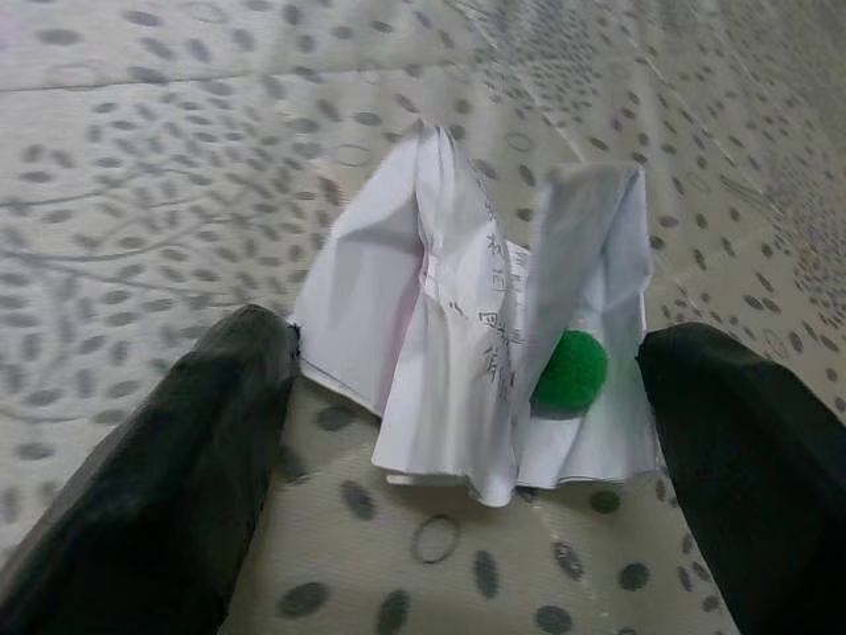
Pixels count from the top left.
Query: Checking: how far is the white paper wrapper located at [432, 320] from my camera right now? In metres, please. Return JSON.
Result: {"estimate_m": 0.103}
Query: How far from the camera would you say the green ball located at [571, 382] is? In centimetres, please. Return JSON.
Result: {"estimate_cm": 11.1}
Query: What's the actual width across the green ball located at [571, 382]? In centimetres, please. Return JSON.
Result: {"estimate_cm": 1.2}
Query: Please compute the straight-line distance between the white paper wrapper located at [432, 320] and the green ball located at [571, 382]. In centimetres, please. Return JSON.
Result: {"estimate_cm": 3.3}
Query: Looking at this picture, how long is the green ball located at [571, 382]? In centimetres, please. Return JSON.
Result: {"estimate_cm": 1.7}
